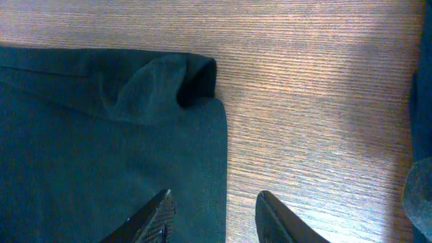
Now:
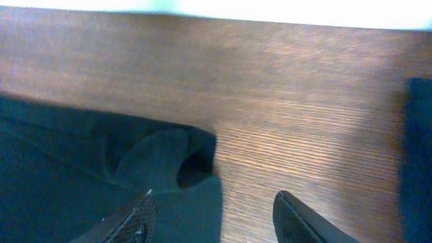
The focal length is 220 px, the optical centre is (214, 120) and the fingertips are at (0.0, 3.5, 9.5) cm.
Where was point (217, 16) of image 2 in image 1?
out of view
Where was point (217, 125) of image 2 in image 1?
[216, 50]
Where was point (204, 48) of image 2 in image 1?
out of view
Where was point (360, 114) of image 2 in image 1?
[372, 20]
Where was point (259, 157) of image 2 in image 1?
[262, 79]
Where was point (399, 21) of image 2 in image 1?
out of view
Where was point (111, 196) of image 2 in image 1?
[115, 132]
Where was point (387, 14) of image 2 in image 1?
out of view
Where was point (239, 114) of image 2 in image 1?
[239, 35]
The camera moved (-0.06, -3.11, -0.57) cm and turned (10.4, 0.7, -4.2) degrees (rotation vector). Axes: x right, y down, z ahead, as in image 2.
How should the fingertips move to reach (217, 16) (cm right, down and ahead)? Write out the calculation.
Match in image 1: out of view, so can't triangulate
Depth by eye ≈ 23.7 cm
Right of the camera = (x − centre x) × depth / focal length = (217 − 214) × 23.7 / 220 = 0.3 cm
Down from the camera = (y − centre y) × depth / focal length = (16 − 120) × 23.7 / 220 = -11.2 cm
From the fingertips = (right, down, depth) − fingertips = (0.3, -11.2, 23.7) − (0.0, 3.5, 9.5) = (0.3, -14.7, 14.2) cm
Would closing now pinch that exact spot? no
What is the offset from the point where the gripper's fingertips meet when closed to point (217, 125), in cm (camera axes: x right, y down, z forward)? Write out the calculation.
Match in image 1: (216, 50)
Lens distortion: small
Without the rotation = (216, 50) rotated by (-10.4, -0.7, 4.2) degrees = (217, 92)
Shift in y = 92 − 125 = -33 px
Pixels from centre = 92 − 120 = -28 px
Depth = (focal length × move down − pixels from centre × move ahead) / shift = (220 × (-3.11) − (-28) × (-0.57)) / (-33) = (-684.2 − 15.96) / (-33) = -700.16 / (-33) = 21.2 cm
Right of the camera = (x − centre x) × depth / focal length = (217 − 214) × 21.2 / 220 = 0.3 cm
Down from the camera = (y − centre y) × depth / focal length = (125 − 120) × 21.2 / 220 = 0.5 cm
From the fingertips = (right, down, depth) − fingertips = (0.3, 0.5, 21.2) − (0.0, 3.5, 9.5) = (0.3, -3.0, 11.7) cm
Would closing now pinch that exact spot? no
